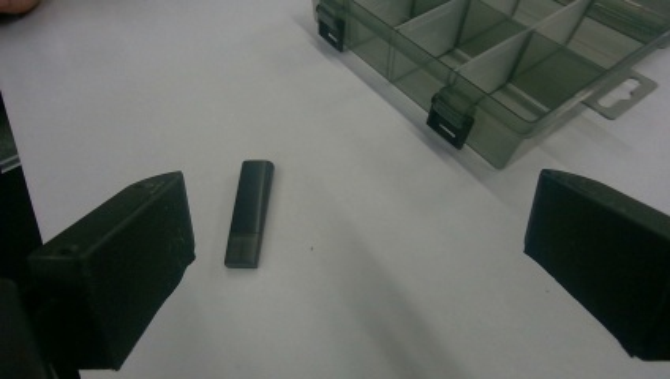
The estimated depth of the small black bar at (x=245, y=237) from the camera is 0.17 meters.
